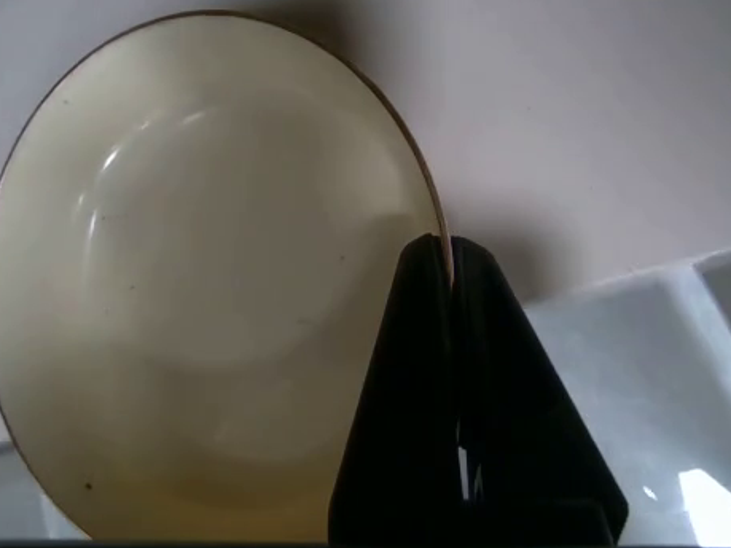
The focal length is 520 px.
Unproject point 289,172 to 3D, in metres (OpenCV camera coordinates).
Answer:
(-0.023, -0.031, 0.159)

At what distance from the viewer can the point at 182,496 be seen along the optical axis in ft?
0.524

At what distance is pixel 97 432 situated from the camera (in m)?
0.166

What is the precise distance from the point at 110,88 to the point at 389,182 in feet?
0.294

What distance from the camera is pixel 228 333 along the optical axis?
0.168 metres

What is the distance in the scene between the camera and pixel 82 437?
6.47 inches

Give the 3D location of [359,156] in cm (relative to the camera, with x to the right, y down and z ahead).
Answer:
(-0.2, -3.3, 14.8)

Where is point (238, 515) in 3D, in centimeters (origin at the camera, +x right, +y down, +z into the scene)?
(-3.7, 7.0, 15.4)

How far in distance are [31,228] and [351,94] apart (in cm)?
11.0

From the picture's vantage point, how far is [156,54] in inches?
6.07

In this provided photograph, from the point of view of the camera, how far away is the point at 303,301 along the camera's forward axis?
16.1 centimetres

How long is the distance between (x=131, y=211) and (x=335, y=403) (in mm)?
91

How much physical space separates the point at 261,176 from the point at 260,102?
22 mm

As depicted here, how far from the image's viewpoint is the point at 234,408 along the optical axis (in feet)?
0.546

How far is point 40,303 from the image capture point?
0.173 metres

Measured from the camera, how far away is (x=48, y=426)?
0.162 meters

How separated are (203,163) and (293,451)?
0.093 m

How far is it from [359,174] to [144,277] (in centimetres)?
8.0
